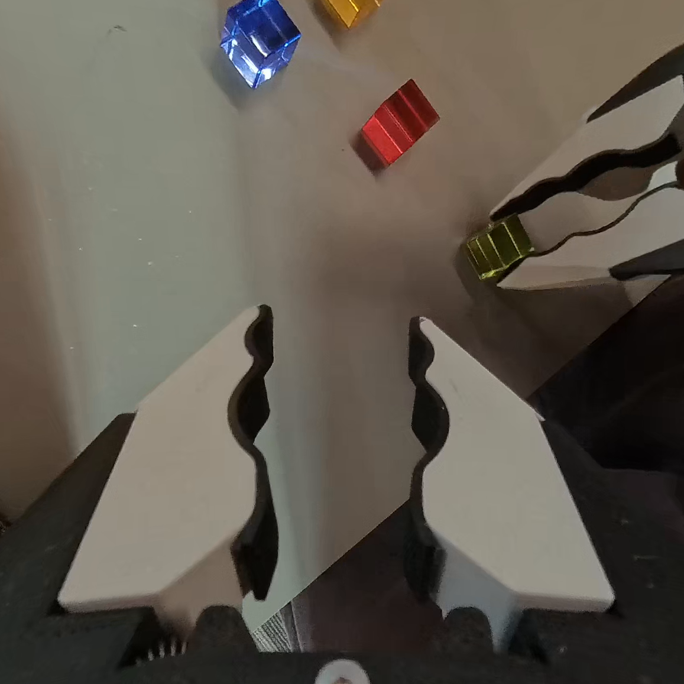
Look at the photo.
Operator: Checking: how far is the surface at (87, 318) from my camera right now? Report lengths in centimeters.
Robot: 20.7 centimeters
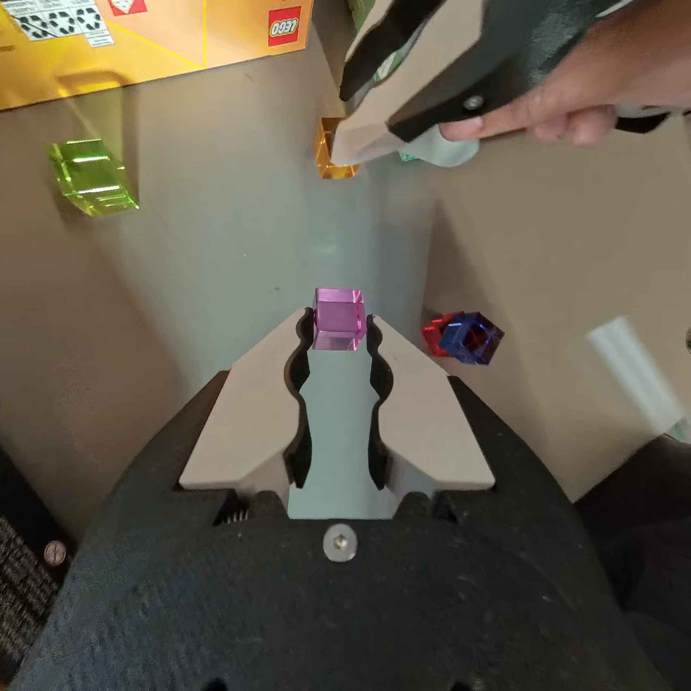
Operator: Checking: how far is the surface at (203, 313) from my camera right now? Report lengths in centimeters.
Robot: 17.8 centimeters
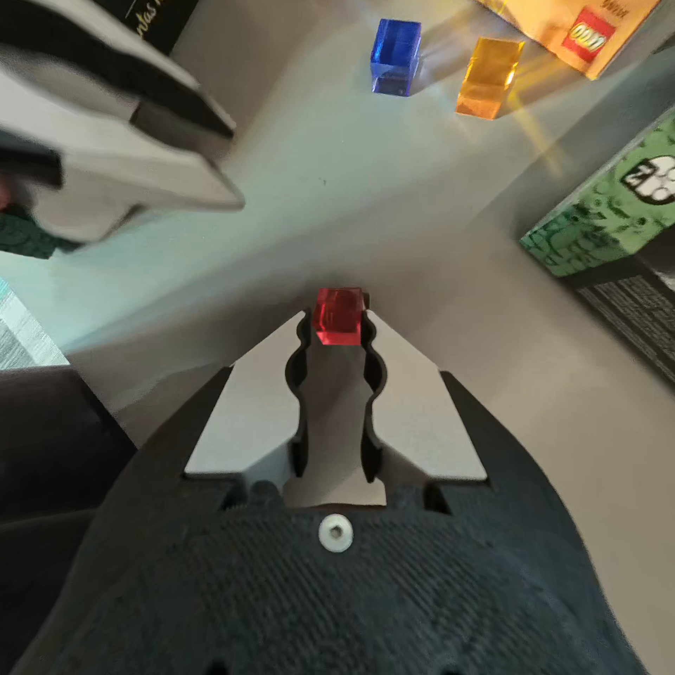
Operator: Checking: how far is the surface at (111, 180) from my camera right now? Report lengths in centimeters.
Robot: 9.3 centimeters
